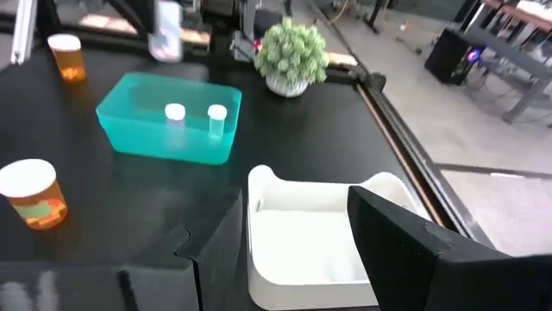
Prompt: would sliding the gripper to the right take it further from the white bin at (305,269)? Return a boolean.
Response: False

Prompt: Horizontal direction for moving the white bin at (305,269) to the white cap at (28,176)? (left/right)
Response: Left.

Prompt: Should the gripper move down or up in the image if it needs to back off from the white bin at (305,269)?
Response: Up.

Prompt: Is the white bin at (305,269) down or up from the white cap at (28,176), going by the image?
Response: Down.

